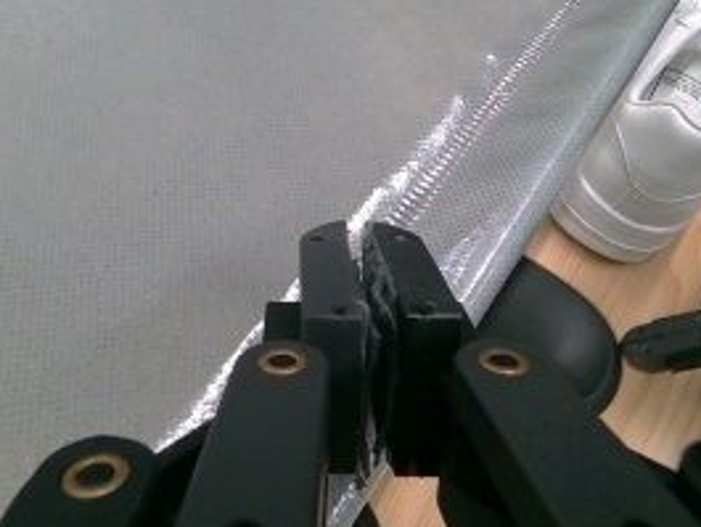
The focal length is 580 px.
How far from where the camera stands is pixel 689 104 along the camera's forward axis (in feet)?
1.255

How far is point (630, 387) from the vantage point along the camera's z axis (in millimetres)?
346

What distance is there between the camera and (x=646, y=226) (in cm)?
34.9

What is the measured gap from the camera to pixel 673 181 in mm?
324

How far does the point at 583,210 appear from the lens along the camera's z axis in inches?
14.23

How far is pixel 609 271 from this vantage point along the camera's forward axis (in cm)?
38.2

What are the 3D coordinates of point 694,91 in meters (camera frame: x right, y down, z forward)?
(0.220, -0.111, 0.389)

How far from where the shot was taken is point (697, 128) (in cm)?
30.4

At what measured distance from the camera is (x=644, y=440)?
333mm

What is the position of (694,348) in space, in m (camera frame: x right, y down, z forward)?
(0.166, 0.041, 0.294)

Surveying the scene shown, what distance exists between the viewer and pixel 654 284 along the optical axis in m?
0.385

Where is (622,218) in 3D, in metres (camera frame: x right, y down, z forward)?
(0.157, -0.026, 0.348)
